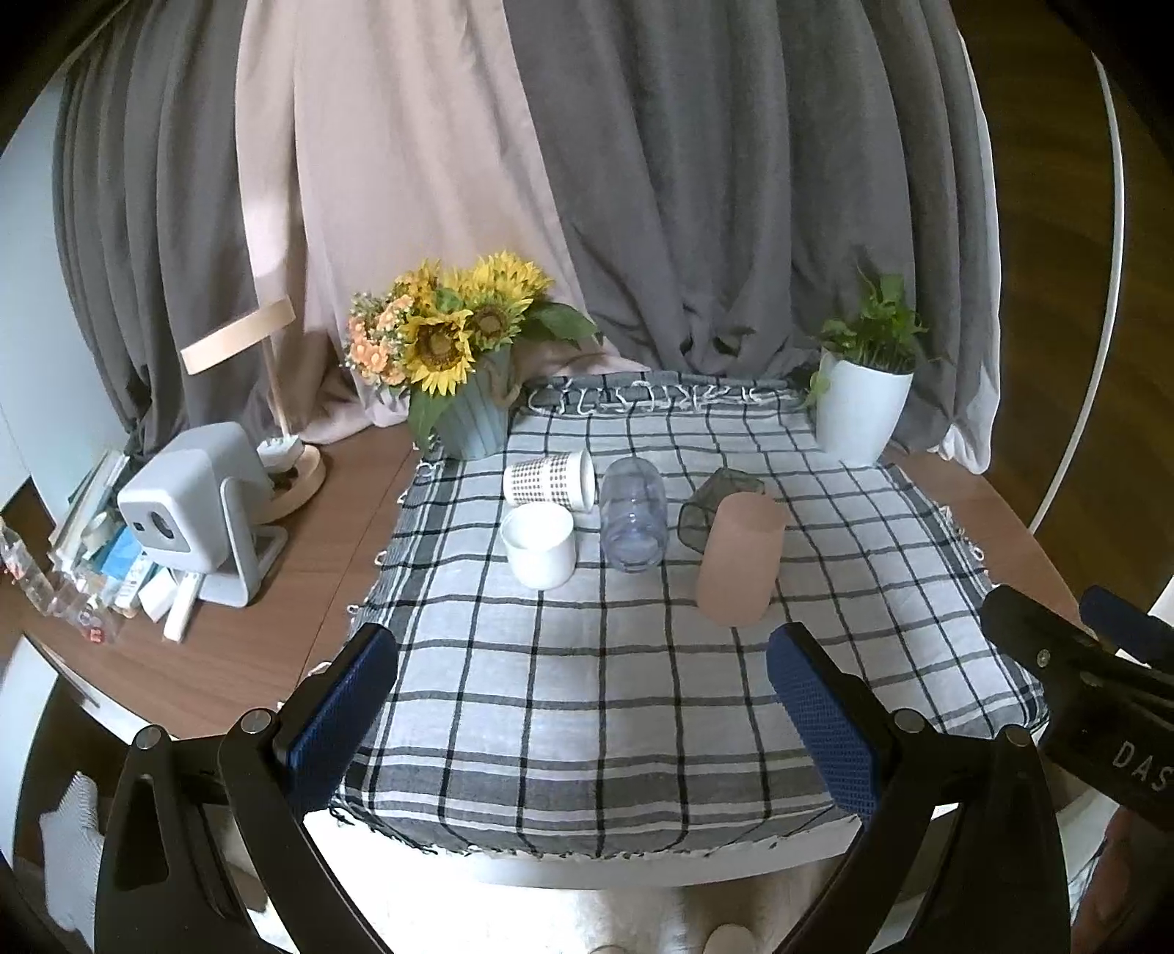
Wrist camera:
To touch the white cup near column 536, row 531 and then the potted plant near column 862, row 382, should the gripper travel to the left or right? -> right
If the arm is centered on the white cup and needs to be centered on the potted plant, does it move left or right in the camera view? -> right
